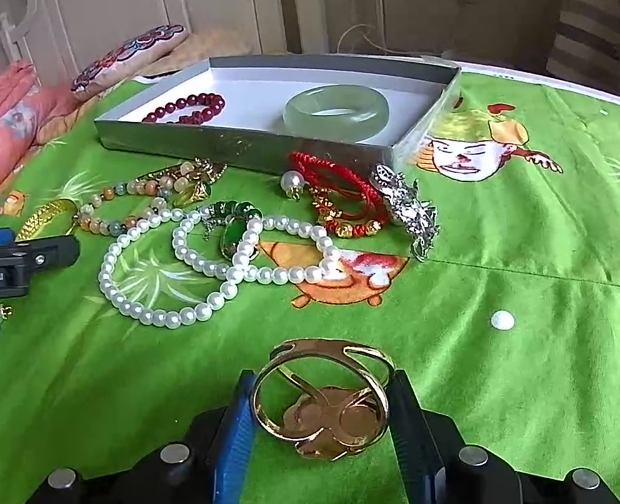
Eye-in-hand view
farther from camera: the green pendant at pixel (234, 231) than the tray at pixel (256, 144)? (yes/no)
no
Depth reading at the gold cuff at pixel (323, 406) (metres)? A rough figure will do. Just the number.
0.11
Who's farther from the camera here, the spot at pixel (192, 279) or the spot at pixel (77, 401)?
spot at pixel (192, 279)
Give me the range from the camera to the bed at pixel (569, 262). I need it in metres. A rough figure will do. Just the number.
0.16
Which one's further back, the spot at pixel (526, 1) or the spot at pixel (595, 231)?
spot at pixel (526, 1)
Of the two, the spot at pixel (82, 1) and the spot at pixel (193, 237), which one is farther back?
spot at pixel (82, 1)
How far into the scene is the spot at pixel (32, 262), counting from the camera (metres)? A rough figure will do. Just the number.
0.17
